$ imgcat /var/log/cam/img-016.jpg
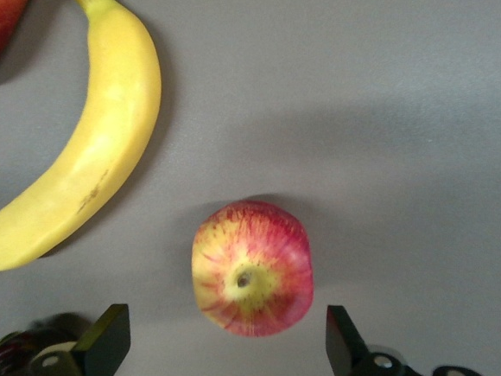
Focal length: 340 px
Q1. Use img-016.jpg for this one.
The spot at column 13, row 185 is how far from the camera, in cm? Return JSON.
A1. {"estimate_cm": 22.7}

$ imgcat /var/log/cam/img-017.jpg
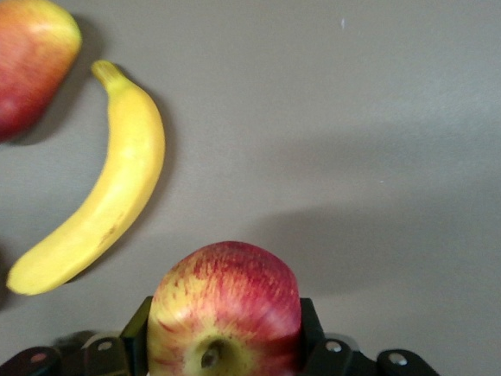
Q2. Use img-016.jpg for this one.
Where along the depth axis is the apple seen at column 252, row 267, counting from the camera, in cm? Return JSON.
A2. {"estimate_cm": 16.6}

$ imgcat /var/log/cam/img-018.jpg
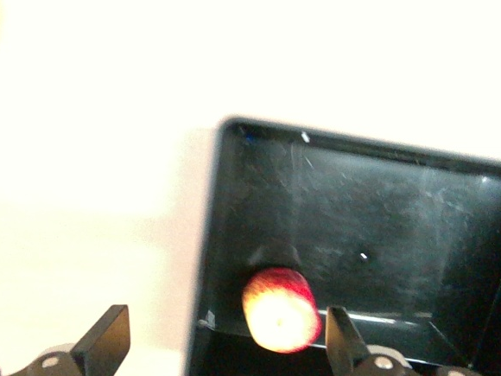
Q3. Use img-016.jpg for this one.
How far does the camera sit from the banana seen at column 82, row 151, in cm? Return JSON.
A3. {"estimate_cm": 18.2}

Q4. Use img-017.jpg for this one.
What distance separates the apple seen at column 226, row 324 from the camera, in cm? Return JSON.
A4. {"estimate_cm": 12.1}

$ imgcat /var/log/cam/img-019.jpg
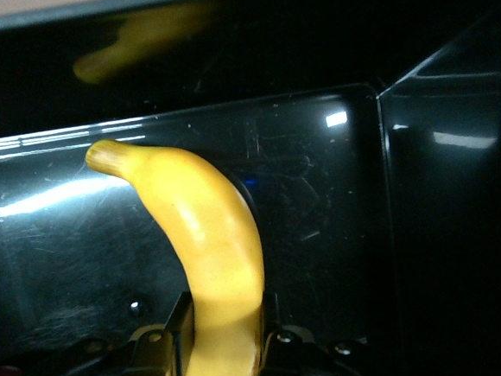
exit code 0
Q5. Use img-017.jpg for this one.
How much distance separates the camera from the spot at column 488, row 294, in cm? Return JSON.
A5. {"estimate_cm": 26.7}

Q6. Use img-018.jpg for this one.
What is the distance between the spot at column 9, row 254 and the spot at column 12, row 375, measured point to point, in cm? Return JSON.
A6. {"estimate_cm": 31.5}

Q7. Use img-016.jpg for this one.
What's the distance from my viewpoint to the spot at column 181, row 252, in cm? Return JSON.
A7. {"estimate_cm": 23.0}

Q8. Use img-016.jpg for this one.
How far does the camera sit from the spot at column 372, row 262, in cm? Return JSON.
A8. {"estimate_cm": 22.6}

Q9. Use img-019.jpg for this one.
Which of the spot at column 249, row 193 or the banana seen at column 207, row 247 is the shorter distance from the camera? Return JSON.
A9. {"estimate": "banana seen at column 207, row 247"}

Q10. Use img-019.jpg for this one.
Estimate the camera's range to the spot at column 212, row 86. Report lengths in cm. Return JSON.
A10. {"estimate_cm": 15.1}

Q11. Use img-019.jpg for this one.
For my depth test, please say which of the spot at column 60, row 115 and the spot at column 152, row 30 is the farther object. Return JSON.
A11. {"estimate": "spot at column 60, row 115"}

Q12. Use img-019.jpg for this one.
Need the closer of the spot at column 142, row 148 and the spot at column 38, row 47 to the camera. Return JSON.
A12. {"estimate": "spot at column 38, row 47"}

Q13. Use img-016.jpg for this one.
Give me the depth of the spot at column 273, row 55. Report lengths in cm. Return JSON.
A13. {"estimate_cm": 20.9}

